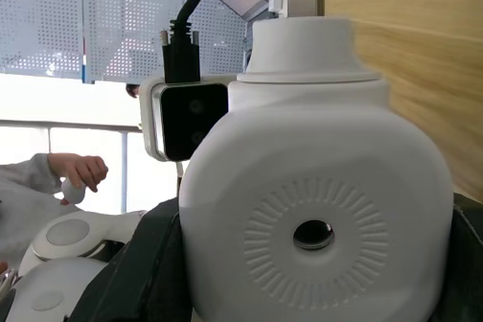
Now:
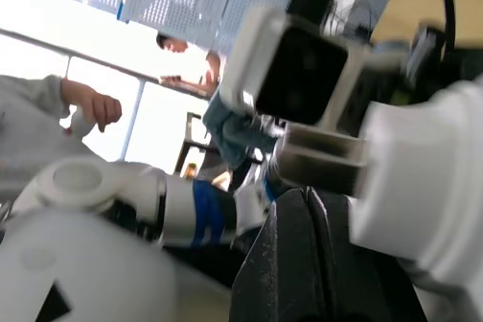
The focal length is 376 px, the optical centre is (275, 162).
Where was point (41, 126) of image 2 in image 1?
[37, 203]
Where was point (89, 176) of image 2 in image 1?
[77, 228]
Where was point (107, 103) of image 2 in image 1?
[90, 164]
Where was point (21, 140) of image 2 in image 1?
[18, 218]
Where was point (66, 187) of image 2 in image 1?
[59, 242]
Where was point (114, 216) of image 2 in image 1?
[108, 257]
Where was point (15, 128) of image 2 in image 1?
[10, 208]
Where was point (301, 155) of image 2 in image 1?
moved
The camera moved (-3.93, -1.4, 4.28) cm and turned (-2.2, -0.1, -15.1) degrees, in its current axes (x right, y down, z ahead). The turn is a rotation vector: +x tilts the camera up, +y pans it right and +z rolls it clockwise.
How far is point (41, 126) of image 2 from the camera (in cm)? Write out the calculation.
Same point in image 1: (37, 203)
Lens distortion: small
Corrected for the turn = (37, 203) rotated by (2.2, 0.1, 15.1) degrees = (37, 125)
Parallax in x = 37 - 41 = -4 px, too small to triangulate
Estimated depth ≈ 87.9 cm
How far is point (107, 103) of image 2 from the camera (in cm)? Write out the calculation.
Same point in image 1: (90, 164)
Lens distortion: small
Corrected for the turn = (90, 164) rotated by (2.2, 0.1, 15.1) degrees = (98, 101)
Parallax in x = 98 - 107 = -9 px, too small to triangulate
Estimated depth ≈ 93.1 cm
